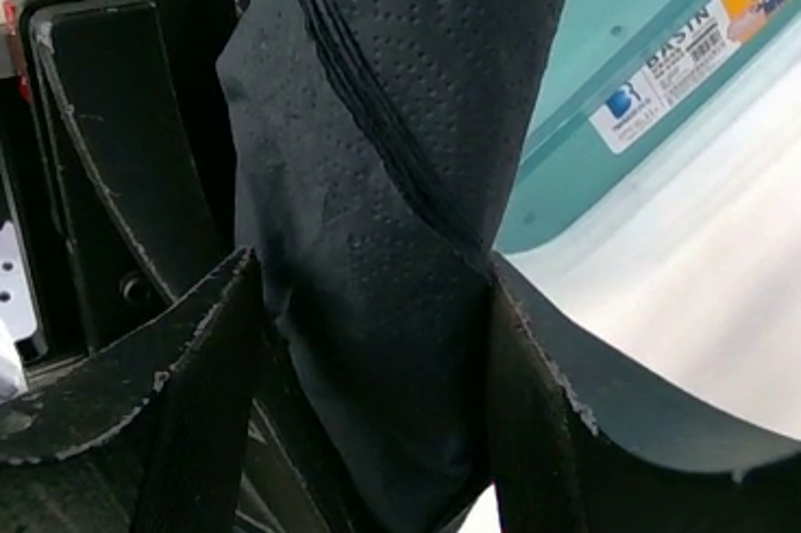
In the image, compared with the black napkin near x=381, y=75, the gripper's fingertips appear lower.
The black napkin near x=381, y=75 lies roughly 0.047 m from the fingertips.
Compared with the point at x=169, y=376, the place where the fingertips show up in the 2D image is higher.
